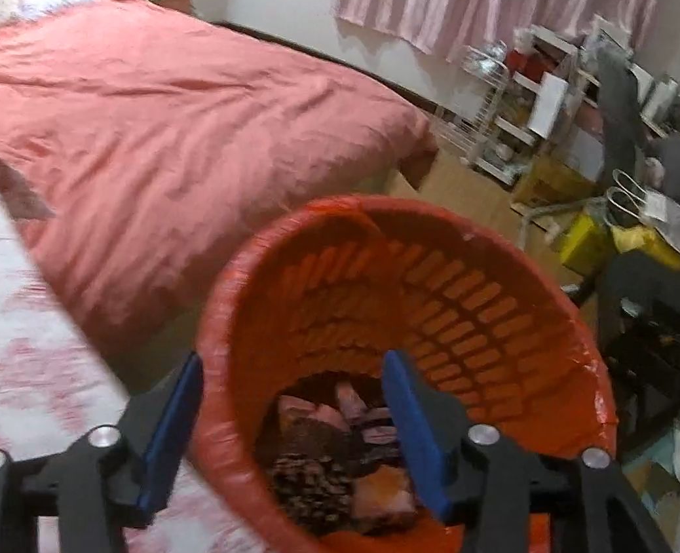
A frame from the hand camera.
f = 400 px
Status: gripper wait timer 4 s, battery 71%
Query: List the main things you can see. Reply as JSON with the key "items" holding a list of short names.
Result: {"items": ["bed", "basket", "curtain", "shelves", "patterned white and pink surface", "gripper fingers", "wooden floor"]}
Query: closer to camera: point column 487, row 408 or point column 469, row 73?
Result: Point column 487, row 408.
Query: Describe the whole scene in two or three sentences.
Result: The view shows a bedroom, with a slotted orange basket in front of a bed that has a pink cover. Several brown and pinkish items lie at the bottom of the basket, and two dark gripper fingers with blue pads reach in from the lower edge. Cluttered shelves and a pinkish curtain are in the background.
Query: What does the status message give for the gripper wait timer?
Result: 4 s
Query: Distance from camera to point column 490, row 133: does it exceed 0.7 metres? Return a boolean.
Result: True
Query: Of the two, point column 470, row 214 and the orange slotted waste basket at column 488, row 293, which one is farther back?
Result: Point column 470, row 214.
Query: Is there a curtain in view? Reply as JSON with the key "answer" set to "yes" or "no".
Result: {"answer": "yes"}
